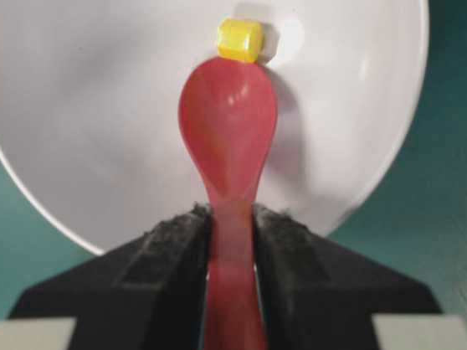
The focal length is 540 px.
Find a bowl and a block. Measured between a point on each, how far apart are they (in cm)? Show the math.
Bowl: at (94, 112), depth ~ 21.6 cm
Block: at (238, 38), depth ~ 20.1 cm
Difference across the image ~ 6.3 cm
Depth difference = 21.6 - 20.1 = 1.5 cm
Distance = sqrt(difference across the image**2 + depth difference**2) = sqrt(6.3**2 + 1.5**2) = 6.5 cm
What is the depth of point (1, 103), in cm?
18.8
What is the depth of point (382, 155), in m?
0.168
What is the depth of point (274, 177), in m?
0.205
